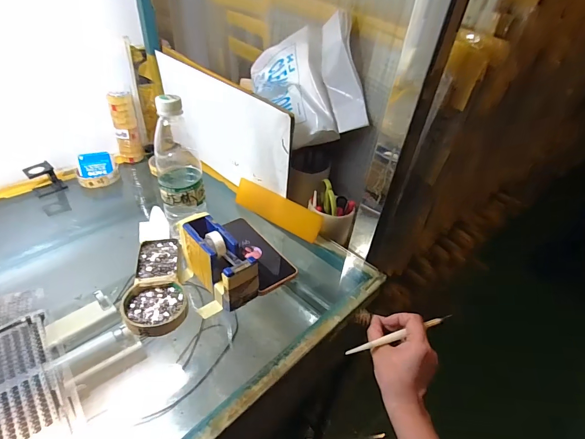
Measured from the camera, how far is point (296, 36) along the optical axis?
1.803 ft

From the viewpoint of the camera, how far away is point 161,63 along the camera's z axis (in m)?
0.724

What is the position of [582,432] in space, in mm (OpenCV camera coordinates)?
(815, 603, 923)

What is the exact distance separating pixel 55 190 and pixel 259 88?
0.458 m

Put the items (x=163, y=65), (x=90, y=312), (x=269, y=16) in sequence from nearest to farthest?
(x=90, y=312) → (x=269, y=16) → (x=163, y=65)

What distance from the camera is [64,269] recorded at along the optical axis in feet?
2.559

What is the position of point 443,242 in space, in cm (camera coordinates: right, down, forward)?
(44.7, 7.2, 99.6)

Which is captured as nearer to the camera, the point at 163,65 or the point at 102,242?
the point at 163,65

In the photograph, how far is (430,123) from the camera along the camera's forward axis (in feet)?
1.462

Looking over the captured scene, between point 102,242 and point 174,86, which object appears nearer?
point 174,86

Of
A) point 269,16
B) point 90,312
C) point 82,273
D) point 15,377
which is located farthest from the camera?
point 82,273

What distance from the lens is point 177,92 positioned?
0.744m

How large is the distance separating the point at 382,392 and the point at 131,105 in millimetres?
712

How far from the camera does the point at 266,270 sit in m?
0.687

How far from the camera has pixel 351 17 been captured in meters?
0.499

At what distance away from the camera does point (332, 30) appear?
518 mm

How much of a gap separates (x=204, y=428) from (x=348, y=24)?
555 mm

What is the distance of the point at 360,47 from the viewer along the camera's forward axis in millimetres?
518

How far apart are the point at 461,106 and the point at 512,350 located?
1.029 meters

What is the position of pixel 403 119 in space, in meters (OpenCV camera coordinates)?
(0.131, -0.118, 0.405)

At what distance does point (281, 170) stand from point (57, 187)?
0.461 meters

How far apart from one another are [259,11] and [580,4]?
21.15 inches

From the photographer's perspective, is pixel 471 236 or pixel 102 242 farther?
pixel 471 236
